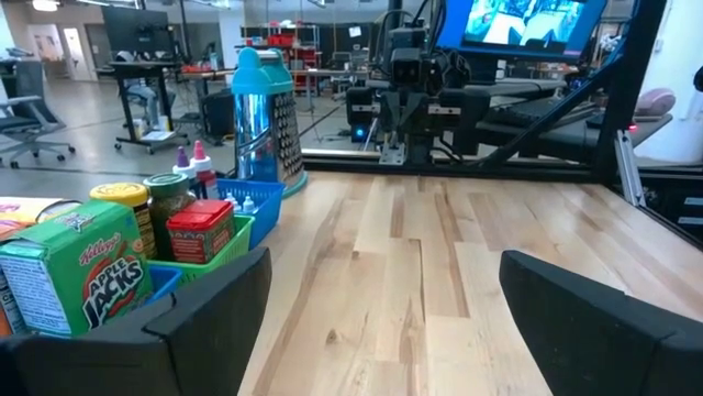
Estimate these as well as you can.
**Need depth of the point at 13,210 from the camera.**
Relative to the camera, the point at 13,210 sits at a depth of 10.7 in.

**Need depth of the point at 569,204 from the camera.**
Relative to the camera, the point at 569,204 sits at a depth of 17.2 in.

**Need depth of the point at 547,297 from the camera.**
Relative to the camera, the point at 547,297 sits at a depth of 3.3 in.

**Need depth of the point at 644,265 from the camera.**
Relative to the camera, the point at 644,265 sits at a depth of 13.2 in.

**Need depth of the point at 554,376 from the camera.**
Relative to the camera, the point at 554,376 sits at a depth of 3.3 in.

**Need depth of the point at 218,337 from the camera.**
Relative to the camera, the point at 218,337 sits at a depth of 2.9 in.

